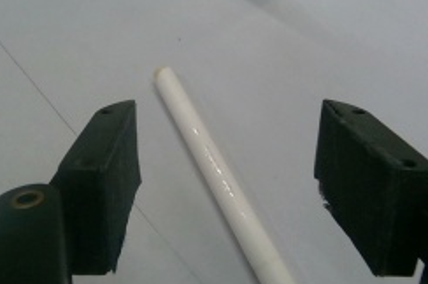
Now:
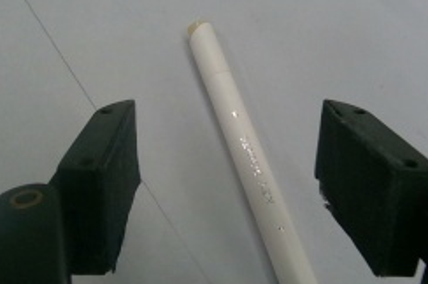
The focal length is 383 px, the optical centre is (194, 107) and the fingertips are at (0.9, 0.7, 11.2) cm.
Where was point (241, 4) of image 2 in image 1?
[194, 51]
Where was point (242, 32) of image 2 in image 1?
[198, 71]
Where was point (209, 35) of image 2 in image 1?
[170, 76]
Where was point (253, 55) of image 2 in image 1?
[208, 87]
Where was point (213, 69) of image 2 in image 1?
[175, 99]
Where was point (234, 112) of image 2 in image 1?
[195, 130]
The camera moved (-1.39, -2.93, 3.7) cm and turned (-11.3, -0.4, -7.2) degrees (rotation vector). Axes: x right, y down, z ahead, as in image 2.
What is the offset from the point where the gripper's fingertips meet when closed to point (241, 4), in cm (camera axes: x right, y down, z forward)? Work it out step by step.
Same point in image 1: (194, 51)
Lens distortion: small
With the camera's turn undone = (194, 51) rotated by (11.3, 0.4, 7.2) degrees = (209, -29)
Disparity in y = -29 - 4 = -33 px
Pixels from centre = -29 - 107 = -136 px
Depth = (focal length * move down - pixels from centre * move ahead) / disparity = (383 * (-2.93) - (-136) * 3.7) / (-33) = (-1122.19 - (-503.2)) / (-33) = -618.99 / (-33) = 18.8 cm
Right of the camera = (x - centre x) * depth / focal length = (241 - 194) * 18.8 / 383 = 2.3 cm
Down from the camera = (y - centre y) * depth / focal length = (4 - 107) * 18.8 / 383 = -5.1 cm
Offset = (right, down, depth) - fingertips = (2.3, -5.1, 18.8) - (0.9, 0.7, 11.2) = (1.4, -5.8, 7.6) cm
Would the fingertips close on that exact spot? no
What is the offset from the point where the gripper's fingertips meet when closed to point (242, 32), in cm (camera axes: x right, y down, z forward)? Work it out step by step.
Same point in image 1: (198, 71)
Lens distortion: small
With the camera's turn undone = (198, 71) rotated by (11.3, 0.4, 7.2) degrees = (210, -6)
Disparity in y = -6 - 32 = -38 px
Pixels from centre = -6 - 107 = -113 px
Depth = (focal length * move down - pixels from centre * move ahead) / disparity = (383 * (-2.93) - (-113) * 3.7) / (-38) = (-1122.19 - (-418.1)) / (-38) = -704.09 / (-38) = 18.5 cm
Right of the camera = (x - centre x) * depth / focal length = (242 - 194) * 18.5 / 383 = 2.3 cm
Down from the camera = (y - centre y) * depth / focal length = (32 - 107) * 18.5 / 383 = -3.6 cm
Offset = (right, down, depth) - fingertips = (2.3, -3.6, 18.5) - (0.9, 0.7, 11.2) = (1.4, -4.3, 7.3) cm
Would the fingertips close on that exact spot? no
